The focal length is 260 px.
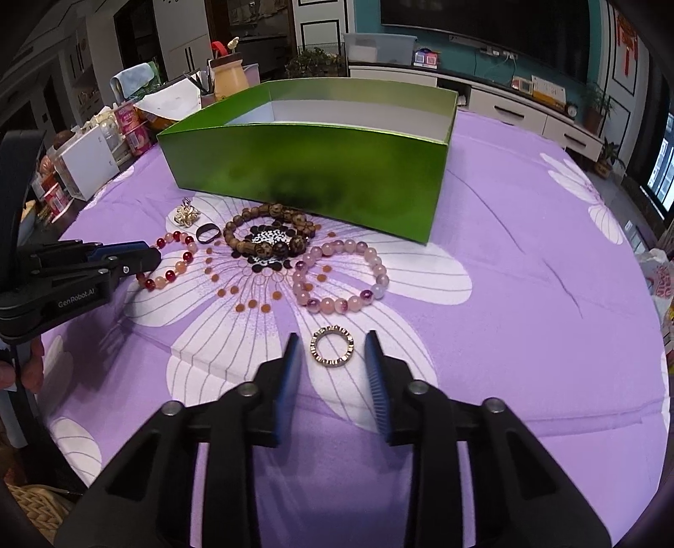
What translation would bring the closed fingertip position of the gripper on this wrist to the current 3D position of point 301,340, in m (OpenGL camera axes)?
(-0.018, 0.002, -0.004)

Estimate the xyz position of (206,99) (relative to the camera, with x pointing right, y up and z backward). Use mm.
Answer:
(-255, 350, -387)

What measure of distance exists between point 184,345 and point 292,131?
147 millimetres

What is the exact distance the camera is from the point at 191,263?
0.175m

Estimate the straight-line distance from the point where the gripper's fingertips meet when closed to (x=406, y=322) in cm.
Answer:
4.0

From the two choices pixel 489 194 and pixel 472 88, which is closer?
pixel 489 194

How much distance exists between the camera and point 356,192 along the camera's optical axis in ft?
0.531

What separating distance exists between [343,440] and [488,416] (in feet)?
0.217

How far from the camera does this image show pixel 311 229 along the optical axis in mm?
176

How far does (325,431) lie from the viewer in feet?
0.336

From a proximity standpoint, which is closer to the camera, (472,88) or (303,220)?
(303,220)

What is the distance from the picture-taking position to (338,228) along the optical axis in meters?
0.185

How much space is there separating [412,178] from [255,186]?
5.00 inches

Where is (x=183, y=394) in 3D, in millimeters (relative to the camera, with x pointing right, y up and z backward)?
(-82, -66, -113)

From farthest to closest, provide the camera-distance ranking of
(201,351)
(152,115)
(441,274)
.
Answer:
(152,115) → (441,274) → (201,351)

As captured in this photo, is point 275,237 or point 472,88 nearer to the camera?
point 275,237

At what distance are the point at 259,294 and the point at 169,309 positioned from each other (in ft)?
0.219

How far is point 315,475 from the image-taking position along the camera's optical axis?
0.291 feet

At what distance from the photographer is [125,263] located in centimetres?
13.6

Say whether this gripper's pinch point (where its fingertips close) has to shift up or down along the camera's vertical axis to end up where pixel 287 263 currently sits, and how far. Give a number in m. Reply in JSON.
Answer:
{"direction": "up", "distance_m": 0.044}

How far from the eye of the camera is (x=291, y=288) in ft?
0.507

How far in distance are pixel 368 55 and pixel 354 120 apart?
1600mm

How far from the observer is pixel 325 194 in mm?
174

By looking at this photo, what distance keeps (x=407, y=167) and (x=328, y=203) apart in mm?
66

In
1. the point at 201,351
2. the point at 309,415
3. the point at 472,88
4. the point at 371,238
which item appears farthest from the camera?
the point at 472,88

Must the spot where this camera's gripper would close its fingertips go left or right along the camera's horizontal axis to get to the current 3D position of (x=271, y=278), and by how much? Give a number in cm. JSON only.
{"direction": "left", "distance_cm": 4.0}

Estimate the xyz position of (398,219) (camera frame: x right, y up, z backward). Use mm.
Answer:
(42, 36, -163)
